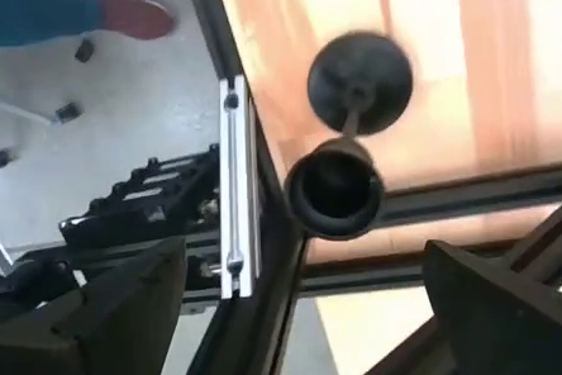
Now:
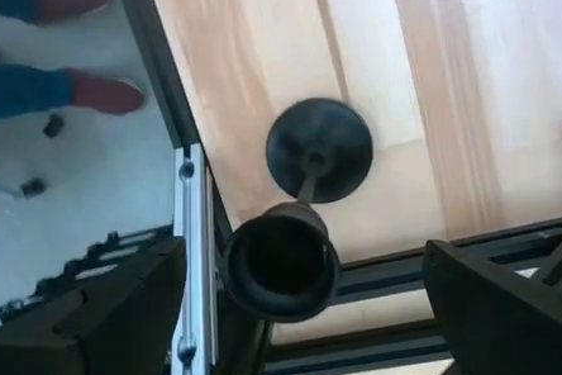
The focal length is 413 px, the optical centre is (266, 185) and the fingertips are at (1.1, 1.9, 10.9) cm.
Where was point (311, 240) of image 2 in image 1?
[360, 172]
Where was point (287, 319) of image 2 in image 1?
[335, 238]
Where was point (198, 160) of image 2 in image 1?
[241, 91]
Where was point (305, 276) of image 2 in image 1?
[353, 203]
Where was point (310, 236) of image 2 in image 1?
[359, 168]
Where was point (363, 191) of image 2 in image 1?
[401, 125]
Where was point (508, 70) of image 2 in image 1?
[560, 5]
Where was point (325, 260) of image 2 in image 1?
[372, 189]
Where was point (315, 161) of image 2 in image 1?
[358, 96]
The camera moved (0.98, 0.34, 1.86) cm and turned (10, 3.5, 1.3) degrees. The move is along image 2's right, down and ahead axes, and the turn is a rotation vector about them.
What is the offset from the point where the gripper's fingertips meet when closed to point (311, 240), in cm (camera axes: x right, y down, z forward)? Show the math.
In image 1: (360, 172)
Lens distortion: small
Corrected for the turn = (360, 172) rotated by (-10, -3.5, -1.3) degrees = (335, 242)
Disparity in x = 335 - 311 = 24 px
Pixels from centre = 335 - 266 = 69 px
Depth = (focal length · move right - pixels from centre · move ahead) / disparity = (413 · 0.98 - 69 · 1.86) / 24 = (404.74 - 128.34) / 24 = 276.4 / 24 = 11.5 cm
Right of the camera = (x - centre x) · depth / focal length = (311 - 266) · 11.5 / 413 = 1.3 cm
Down from the camera = (y - centre y) · depth / focal length = (240 - 185) · 11.5 / 413 = 1.5 cm
From the fingertips = (right, down, depth) - fingertips = (1.3, 1.5, 11.5) - (1.1, 1.9, 10.9) = (0.2, -0.4, 0.6) cm
Between the fingers? maybe
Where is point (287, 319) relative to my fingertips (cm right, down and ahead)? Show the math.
In image 1: (335, 238)
Lens distortion: small
Corrected for the turn = (335, 238) rotated by (-10, -3.5, -1.3) degrees = (313, 312)
Disparity in x = 313 - 287 = 26 px
Pixels from centre = 313 - 266 = 47 px
Depth = (focal length · move right - pixels from centre · move ahead) / disparity = (413 · 0.98 - 47 · 1.86) / 26 = (404.74 - 87.42) / 26 = 317.32 / 26 = 12.2 cm
Right of the camera = (x - centre x) · depth / focal length = (287 - 266) · 12.2 / 413 = 0.6 cm
Down from the camera = (y - centre y) · depth / focal length = (319 - 185) · 12.2 / 413 = 4.0 cm
From the fingertips = (right, down, depth) - fingertips = (0.6, 4.0, 12.2) - (1.1, 1.9, 10.9) = (-0.5, 2.1, 1.3) cm
Between the fingers? no
